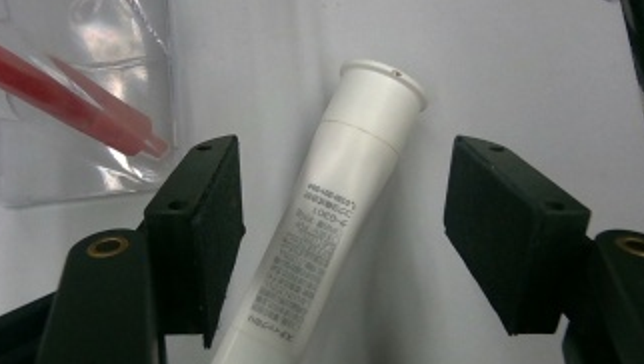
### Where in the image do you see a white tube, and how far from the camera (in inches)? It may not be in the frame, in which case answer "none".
(331, 219), 4.4in

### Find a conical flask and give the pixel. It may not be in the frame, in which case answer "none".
none

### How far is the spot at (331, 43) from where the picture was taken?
approximately 5.6in

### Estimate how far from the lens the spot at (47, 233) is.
approximately 5.3in

